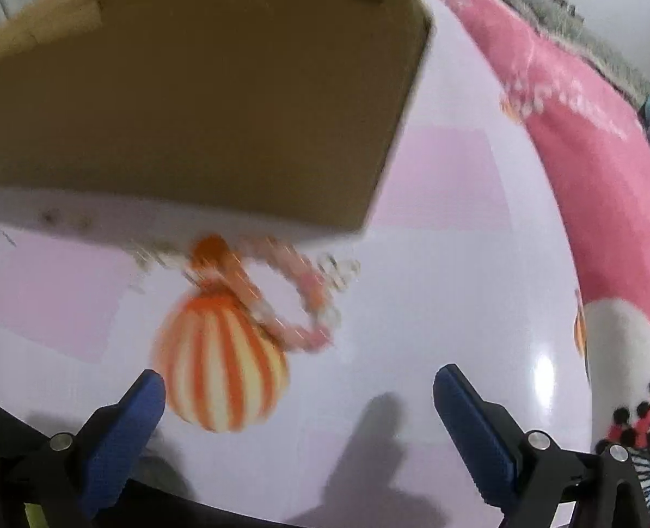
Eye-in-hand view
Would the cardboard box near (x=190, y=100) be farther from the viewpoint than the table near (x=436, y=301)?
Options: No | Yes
No
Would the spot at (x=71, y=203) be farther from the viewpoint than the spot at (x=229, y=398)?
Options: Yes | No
Yes
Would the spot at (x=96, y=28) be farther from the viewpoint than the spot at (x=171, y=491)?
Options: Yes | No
No
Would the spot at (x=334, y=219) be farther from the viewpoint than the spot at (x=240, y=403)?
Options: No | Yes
Yes
